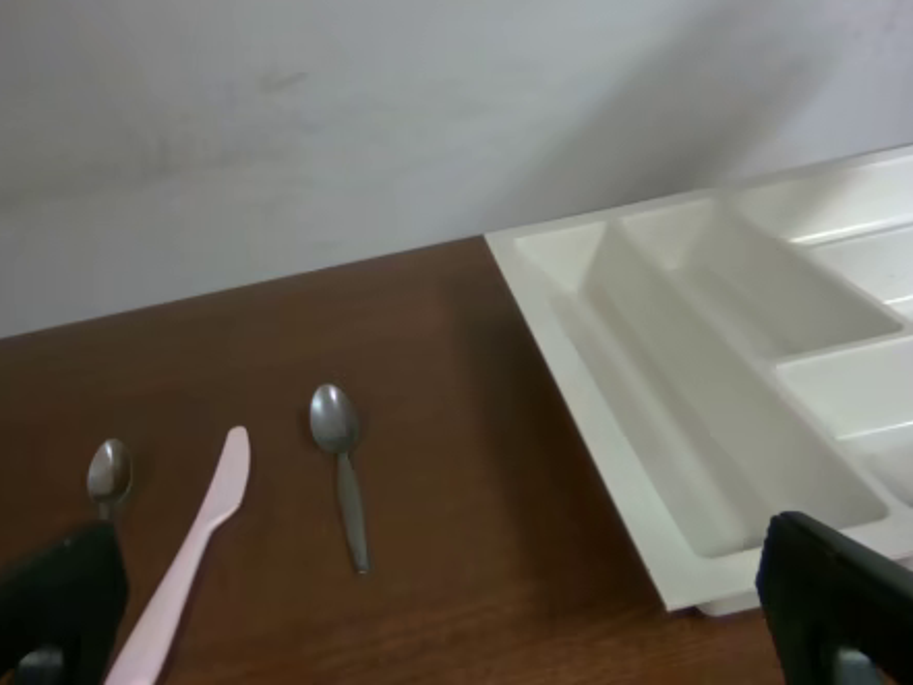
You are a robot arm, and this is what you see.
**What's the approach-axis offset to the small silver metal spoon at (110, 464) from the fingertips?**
24.7 cm in the pointing direction.

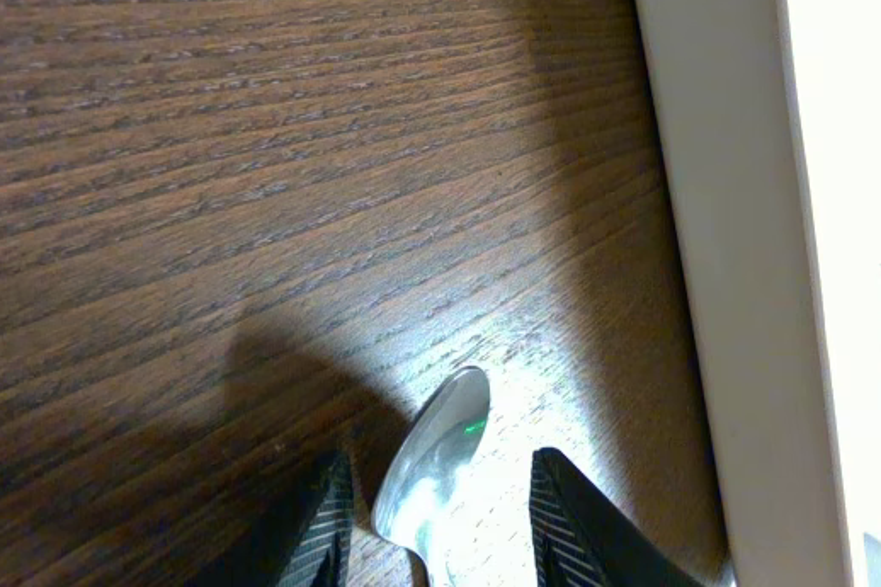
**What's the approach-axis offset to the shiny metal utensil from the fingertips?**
1.0 cm in the pointing direction.

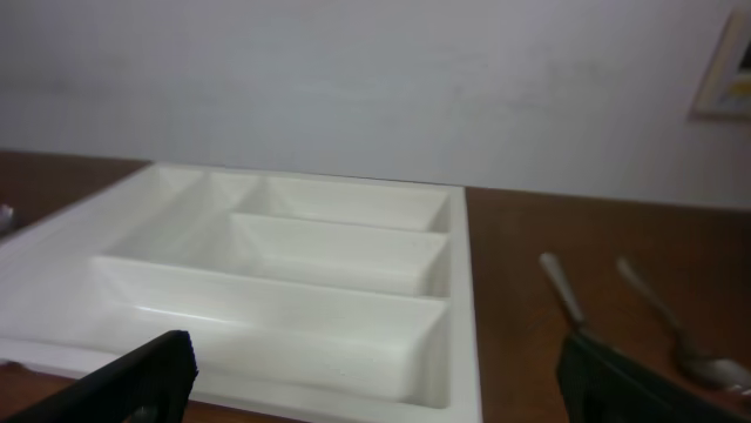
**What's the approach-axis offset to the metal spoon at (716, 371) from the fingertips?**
15.1 cm in the pointing direction.

